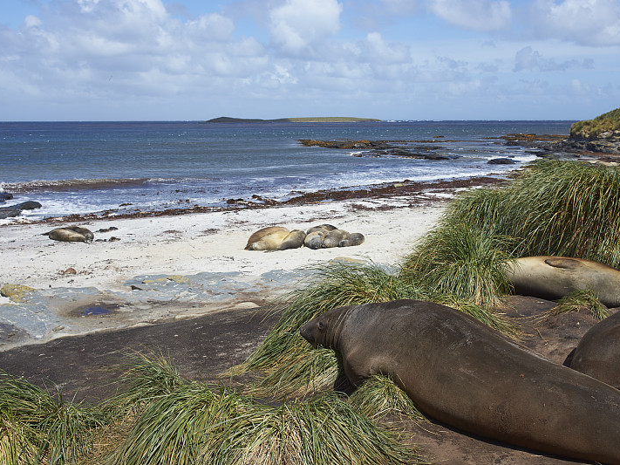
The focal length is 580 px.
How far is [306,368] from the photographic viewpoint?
5.54 meters

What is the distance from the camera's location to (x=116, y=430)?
4409 millimetres

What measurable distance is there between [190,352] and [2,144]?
74.9m

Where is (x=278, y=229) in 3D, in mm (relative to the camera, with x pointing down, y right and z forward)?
(-87, -777, 14454)

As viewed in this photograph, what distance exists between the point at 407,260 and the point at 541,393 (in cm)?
484

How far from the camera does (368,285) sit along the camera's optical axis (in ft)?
20.4

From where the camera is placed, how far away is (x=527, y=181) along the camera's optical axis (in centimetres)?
867

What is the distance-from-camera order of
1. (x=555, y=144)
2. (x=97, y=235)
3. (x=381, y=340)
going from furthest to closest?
(x=555, y=144) → (x=97, y=235) → (x=381, y=340)

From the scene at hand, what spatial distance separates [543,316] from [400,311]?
2.32 meters

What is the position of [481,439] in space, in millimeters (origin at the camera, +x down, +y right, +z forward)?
(1414, 1176, 3977)

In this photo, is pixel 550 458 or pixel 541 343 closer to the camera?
pixel 550 458

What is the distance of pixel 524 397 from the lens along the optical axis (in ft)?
12.3

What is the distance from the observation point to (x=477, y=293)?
671cm

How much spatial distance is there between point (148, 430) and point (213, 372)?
2.18 metres

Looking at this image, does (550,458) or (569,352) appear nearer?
(550,458)

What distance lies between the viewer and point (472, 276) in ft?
22.6

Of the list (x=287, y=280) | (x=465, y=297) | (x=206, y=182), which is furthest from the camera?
(x=206, y=182)

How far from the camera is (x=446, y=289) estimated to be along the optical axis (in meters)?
6.81

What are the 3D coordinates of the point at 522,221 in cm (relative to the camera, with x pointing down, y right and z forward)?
(-16, 297, 810)

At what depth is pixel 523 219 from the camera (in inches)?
318

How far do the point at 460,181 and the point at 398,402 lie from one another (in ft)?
85.6

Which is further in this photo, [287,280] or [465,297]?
[287,280]

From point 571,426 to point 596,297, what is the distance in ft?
11.8
